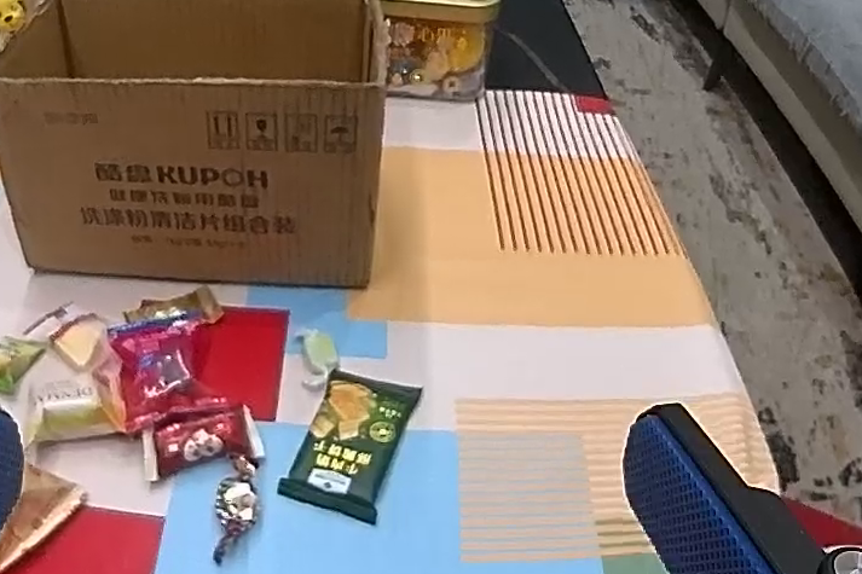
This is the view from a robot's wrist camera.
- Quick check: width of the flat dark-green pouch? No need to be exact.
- 48 mm.
